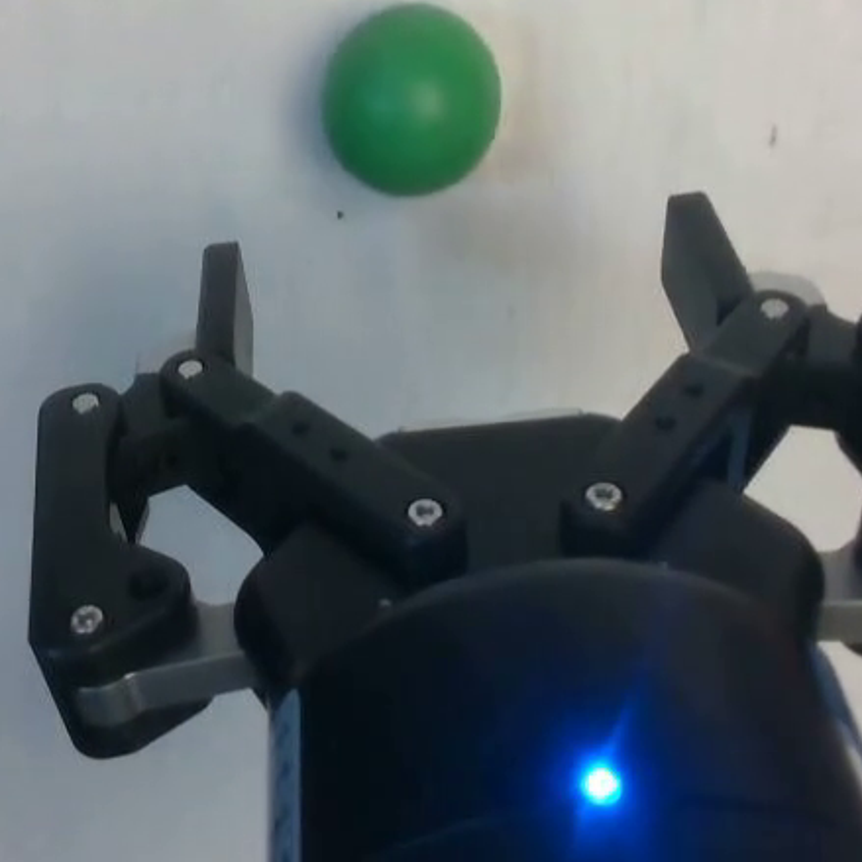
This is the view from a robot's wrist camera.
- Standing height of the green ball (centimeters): 4.4
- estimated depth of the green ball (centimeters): 26.8
